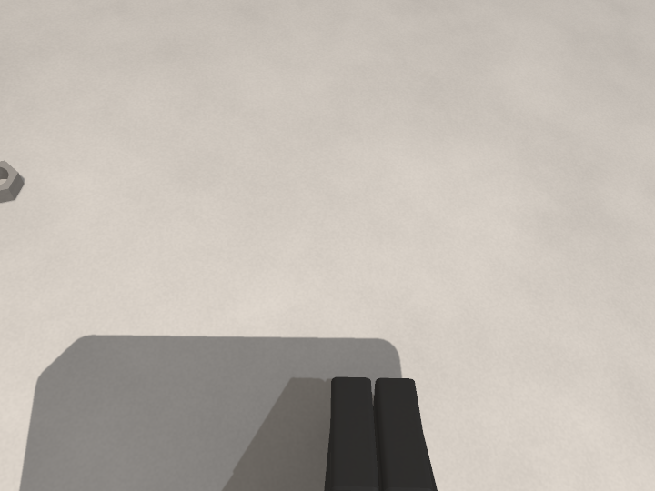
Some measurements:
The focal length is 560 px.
Between the point at (68, 315) and the point at (602, 245), what's the distance in inches?
Answer:
5.8
Can you estimate how far the point at (222, 145) is from the point at (475, 400) in inches?
Answer:
3.9
Compared with the point at (602, 245), is the point at (475, 400) closer to the camera?
Answer:
yes
Can you see whether the point at (471, 316) or the point at (274, 46) is farther from the camera?
Answer:
point at (274, 46)
Find the difference in distance from the camera, the point at (222, 145) versus the point at (68, 315). Use inches.
Answer:
1.3
